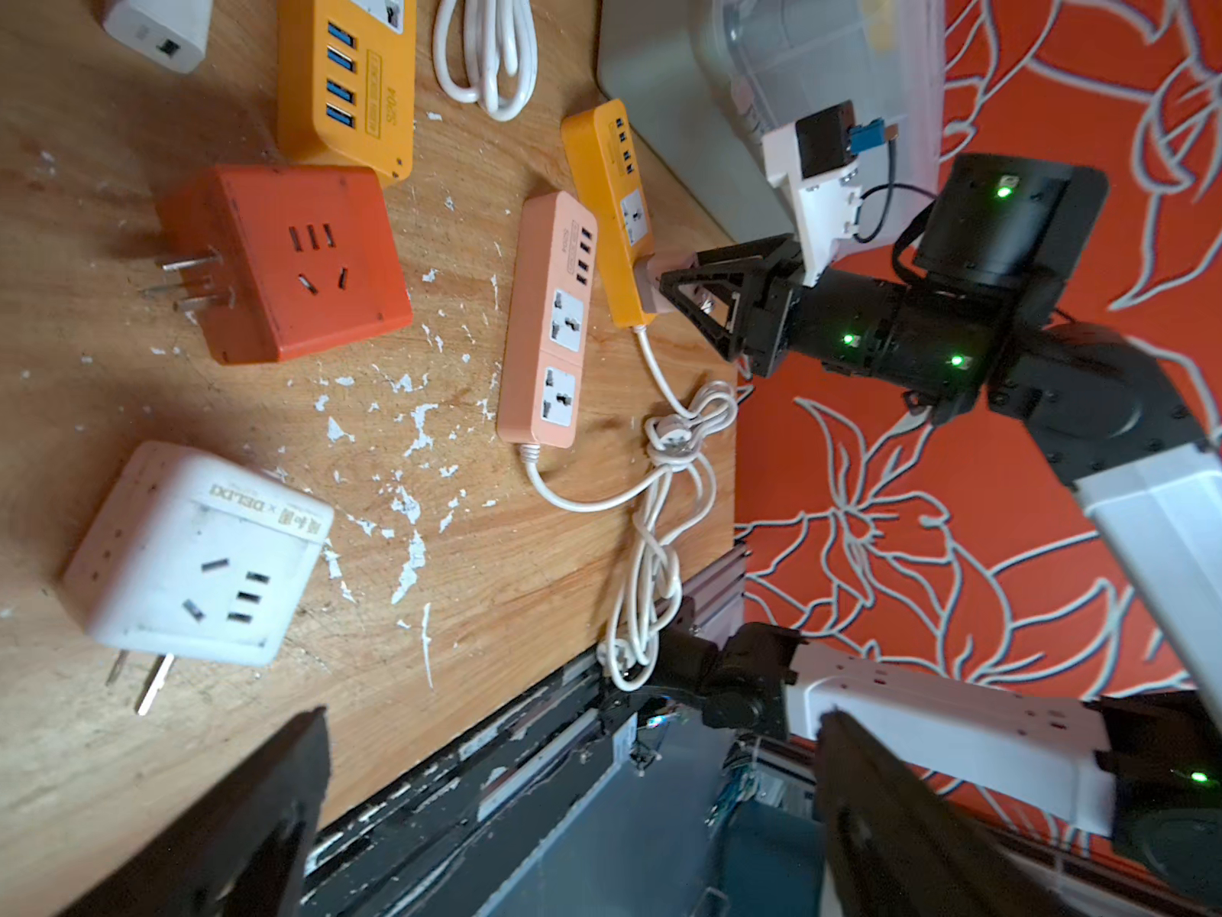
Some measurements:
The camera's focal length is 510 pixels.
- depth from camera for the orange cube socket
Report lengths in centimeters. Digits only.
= 17
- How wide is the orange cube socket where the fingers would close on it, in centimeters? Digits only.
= 8
